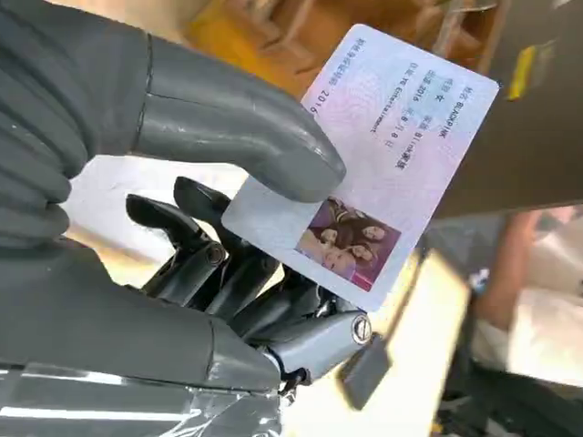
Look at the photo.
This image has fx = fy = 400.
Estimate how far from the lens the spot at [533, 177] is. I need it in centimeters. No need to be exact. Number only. 34
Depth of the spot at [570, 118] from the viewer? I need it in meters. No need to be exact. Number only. 0.34
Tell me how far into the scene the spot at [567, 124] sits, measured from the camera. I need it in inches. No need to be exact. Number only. 13
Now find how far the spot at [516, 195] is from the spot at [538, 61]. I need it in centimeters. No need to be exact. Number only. 18
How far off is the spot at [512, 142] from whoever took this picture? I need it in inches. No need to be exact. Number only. 15
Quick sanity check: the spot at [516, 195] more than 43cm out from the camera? No.
